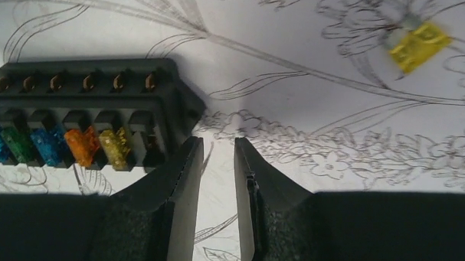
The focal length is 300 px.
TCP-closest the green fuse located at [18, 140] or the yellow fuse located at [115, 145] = The yellow fuse
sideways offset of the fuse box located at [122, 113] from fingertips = 0.036 meters left
